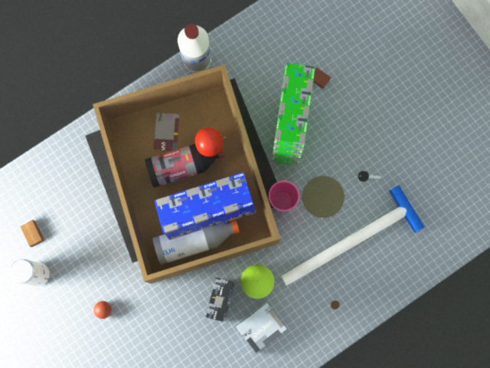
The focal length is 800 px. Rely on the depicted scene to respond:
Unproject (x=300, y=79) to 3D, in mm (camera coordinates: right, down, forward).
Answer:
(113, -212, 1629)

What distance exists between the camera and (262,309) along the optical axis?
5.758 ft

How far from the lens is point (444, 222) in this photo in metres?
1.81

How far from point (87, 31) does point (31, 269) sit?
55.73 inches

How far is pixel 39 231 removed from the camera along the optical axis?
5.917 feet

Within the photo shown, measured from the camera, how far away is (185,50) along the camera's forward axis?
1.74 m

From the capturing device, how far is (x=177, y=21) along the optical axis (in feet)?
9.46

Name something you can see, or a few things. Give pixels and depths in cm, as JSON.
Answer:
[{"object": "can", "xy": [29, 272], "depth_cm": 166.6}, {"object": "block", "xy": [321, 78], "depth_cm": 185.3}]

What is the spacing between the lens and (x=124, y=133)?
72.76 inches

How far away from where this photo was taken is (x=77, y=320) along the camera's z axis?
1782mm

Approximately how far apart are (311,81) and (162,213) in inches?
16.36

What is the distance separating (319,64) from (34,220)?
747 mm

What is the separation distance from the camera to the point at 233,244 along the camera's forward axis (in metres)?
1.80

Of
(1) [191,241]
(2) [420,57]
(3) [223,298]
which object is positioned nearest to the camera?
(3) [223,298]

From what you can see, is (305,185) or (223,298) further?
(305,185)

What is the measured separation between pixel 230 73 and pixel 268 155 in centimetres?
21.4

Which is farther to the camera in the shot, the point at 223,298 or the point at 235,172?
the point at 235,172

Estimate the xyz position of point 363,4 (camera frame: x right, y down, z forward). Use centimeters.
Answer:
(28.0, -42.4, 189.9)
